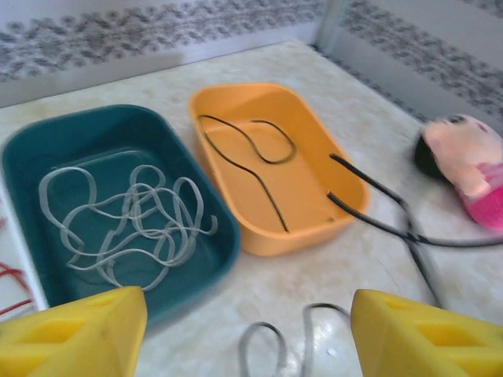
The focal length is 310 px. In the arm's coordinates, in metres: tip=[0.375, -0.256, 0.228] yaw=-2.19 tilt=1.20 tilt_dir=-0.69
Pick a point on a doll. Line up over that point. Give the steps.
Doll: pixel (468, 169)
Spot straight below the gripper: below the image
Error right in the image ≈ 0.327 m
Error up in the image ≈ 0.264 m
Image right, in the arm's axes = (cos(yaw), sin(yaw)) = (cos(-2.19), sin(-2.19)) = (-0.580, -0.814)
Image up, in the arm's axes = (-sin(yaw), cos(yaw)) = (0.814, -0.580)
Move = error right * image right + error up * image up = 0.327 * (-0.580, -0.814) + 0.264 * (0.814, -0.580) = (0.025, -0.419) m
Goal = tip + move = (0.375, -0.256) + (0.025, -0.419) = (0.400, -0.675) m
Length of the move = sqrt(0.025^2 + (-0.419)^2) = 0.420 m
Lined up already (within 0.02 m)? 0.420 >= 0.02, so no
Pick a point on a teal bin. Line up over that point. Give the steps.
Teal bin: pixel (94, 133)
Spot straight below the gripper: below the image
Error right in the image ≈ -0.155 m
Error up in the image ≈ 0.254 m
Image right, in the arm's axes = (cos(yaw), sin(yaw)) = (cos(-2.19), sin(-2.19)) = (-0.580, -0.814)
Image up, in the arm's axes = (-sin(yaw), cos(yaw)) = (0.814, -0.580)
Move = error right * image right + error up * image up = -0.155 * (-0.580, -0.814) + 0.254 * (0.814, -0.580) = (0.297, -0.021) m
Goal = tip + move = (0.375, -0.256) + (0.297, -0.021) = (0.672, -0.277) m
Length of the move = sqrt(0.297^2 + (-0.021)^2) = 0.298 m
Lined up already (within 0.02 m)? 0.298 >= 0.02, so no
